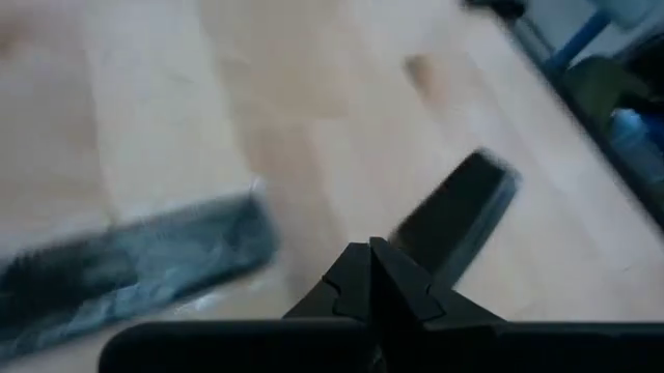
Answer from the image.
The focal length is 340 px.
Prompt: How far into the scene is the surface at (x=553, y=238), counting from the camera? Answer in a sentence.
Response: I'd say 14.6 centimeters.

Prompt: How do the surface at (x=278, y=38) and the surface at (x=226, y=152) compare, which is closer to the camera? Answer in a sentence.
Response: The surface at (x=226, y=152) is in front.

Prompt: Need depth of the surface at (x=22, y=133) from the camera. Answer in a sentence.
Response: I'd say 11.2 centimeters.

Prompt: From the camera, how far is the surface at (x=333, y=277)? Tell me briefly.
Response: Looks like 7.7 centimeters.

